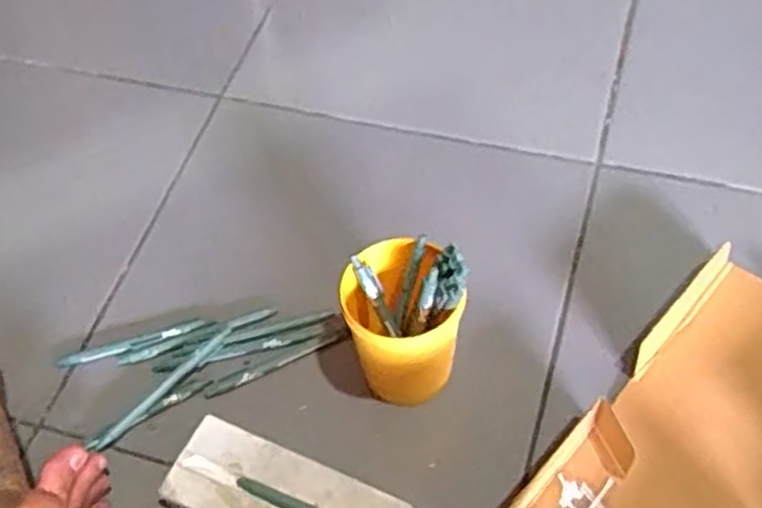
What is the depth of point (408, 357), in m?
0.58
